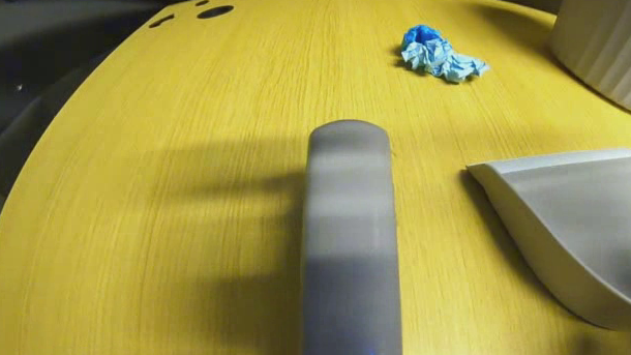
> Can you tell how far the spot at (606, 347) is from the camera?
112 mm.
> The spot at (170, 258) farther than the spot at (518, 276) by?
24 mm.
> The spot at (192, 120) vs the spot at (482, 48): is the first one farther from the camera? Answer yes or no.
No.
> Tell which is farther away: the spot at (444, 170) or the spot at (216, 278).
The spot at (444, 170).
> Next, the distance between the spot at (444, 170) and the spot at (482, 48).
236 mm.
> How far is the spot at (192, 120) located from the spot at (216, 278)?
153 mm.
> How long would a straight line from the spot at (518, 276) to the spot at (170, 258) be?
201 mm.
